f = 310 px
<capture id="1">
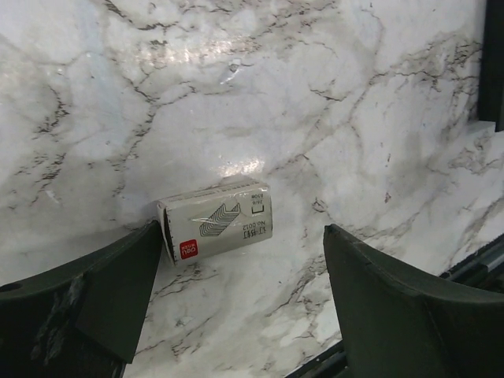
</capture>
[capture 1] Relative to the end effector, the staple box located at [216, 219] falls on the left.
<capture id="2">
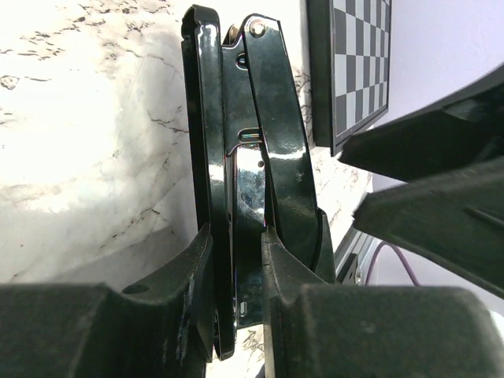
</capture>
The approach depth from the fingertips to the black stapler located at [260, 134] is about 14 mm.
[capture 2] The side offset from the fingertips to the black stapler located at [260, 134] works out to 9 mm right.
